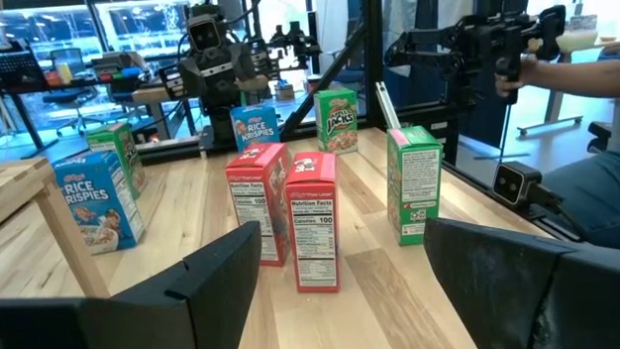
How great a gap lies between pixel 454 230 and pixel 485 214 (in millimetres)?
379

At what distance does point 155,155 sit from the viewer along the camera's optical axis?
72.2 centimetres

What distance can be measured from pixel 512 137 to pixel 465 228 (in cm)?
348.0

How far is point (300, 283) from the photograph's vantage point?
1.031ft

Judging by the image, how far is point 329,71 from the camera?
0.73 meters

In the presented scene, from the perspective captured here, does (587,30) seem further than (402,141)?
Yes

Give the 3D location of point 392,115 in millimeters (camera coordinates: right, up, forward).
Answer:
(189, 134, 732)

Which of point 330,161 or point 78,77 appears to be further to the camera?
point 78,77

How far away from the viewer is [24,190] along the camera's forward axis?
219mm

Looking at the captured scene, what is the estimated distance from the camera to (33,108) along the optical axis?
145.51 inches

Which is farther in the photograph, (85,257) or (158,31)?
(158,31)

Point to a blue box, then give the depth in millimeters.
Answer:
(96, 199), 398 millimeters

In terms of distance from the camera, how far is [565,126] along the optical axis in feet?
10.22

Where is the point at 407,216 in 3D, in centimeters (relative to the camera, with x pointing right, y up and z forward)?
(10.7, -4.6, 35.0)

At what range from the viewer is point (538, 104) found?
3.26 meters

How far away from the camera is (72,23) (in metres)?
3.66

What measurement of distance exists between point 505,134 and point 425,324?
2.76 metres

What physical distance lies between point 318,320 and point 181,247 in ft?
0.72
